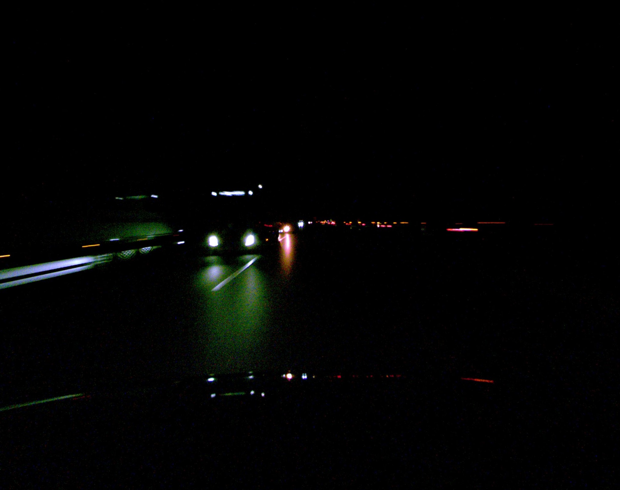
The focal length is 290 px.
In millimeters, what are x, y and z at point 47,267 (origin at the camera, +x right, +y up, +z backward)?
(-7761, -654, -8535)

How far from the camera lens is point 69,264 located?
7766mm

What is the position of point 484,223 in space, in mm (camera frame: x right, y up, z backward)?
(25490, 3167, -42775)

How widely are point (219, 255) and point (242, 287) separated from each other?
819 cm

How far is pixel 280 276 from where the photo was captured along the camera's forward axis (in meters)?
9.12

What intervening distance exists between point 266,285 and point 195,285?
200 cm

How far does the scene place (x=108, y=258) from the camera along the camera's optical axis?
9390mm

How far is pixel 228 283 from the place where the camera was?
27.2ft

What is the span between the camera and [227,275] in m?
9.68

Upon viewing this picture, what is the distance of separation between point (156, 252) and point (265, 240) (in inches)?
262

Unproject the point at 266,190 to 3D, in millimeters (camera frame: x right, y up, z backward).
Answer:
(-2872, 3651, -19076)

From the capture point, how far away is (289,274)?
30.2 feet

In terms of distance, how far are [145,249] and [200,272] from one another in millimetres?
2920

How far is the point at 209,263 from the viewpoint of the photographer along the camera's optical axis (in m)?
12.8

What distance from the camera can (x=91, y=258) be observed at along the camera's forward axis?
28.1ft

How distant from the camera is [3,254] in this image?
597 centimetres
